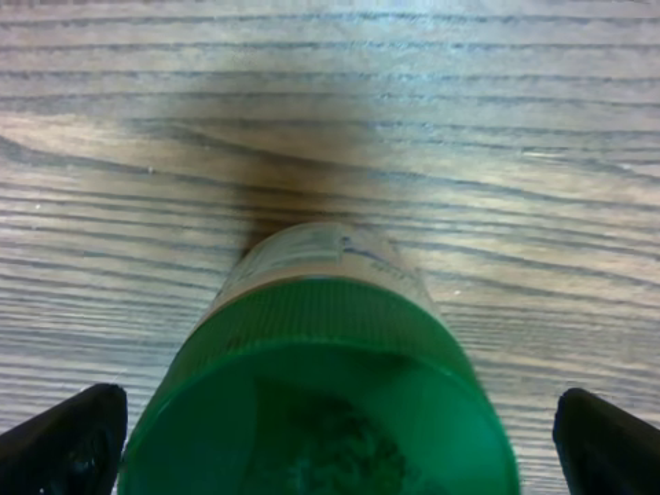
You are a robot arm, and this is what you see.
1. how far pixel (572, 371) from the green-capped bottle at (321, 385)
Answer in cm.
12.8 cm
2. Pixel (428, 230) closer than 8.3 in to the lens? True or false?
True
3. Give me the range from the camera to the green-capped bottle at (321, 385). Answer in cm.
6.9 cm
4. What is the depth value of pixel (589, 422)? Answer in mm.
81 mm
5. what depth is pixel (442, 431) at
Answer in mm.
72 mm
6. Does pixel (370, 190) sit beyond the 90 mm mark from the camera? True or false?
True
